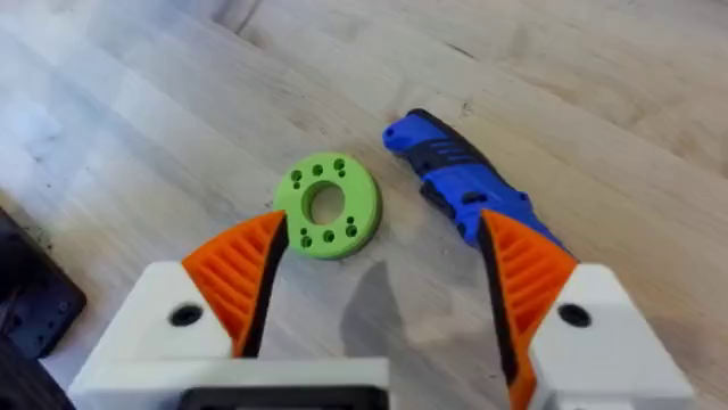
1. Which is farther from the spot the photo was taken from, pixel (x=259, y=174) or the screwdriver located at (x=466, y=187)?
pixel (x=259, y=174)
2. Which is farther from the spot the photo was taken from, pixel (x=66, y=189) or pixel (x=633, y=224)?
pixel (x=66, y=189)
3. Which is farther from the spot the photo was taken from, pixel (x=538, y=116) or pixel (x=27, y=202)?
pixel (x=27, y=202)
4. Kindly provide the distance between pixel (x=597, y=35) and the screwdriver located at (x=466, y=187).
7.1 inches
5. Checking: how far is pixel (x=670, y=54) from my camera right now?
12.5 inches
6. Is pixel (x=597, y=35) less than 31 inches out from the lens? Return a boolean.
true
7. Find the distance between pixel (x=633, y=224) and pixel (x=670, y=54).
5.4 inches
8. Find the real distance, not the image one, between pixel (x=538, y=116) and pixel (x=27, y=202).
19.5 inches
